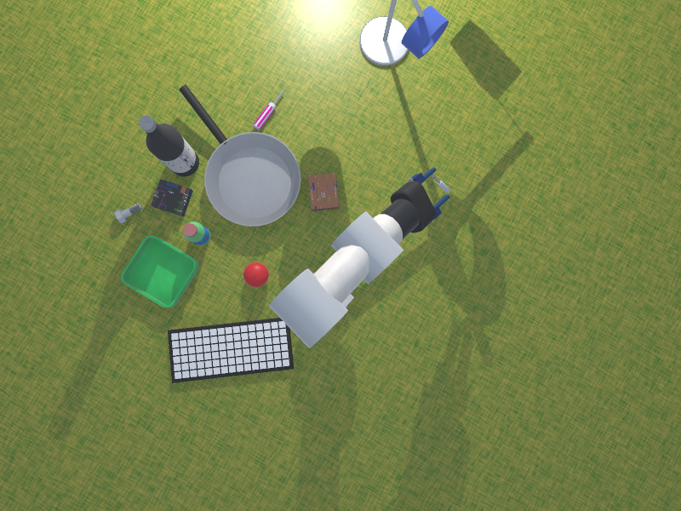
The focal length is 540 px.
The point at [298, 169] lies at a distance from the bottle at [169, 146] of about 0.32 meters.
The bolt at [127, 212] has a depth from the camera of 1.34 meters.
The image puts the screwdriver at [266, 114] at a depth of 1.38 meters.
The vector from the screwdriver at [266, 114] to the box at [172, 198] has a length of 0.32 meters.
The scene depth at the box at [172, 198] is 1.35 meters.
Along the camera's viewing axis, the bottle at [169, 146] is 1.18 meters out.
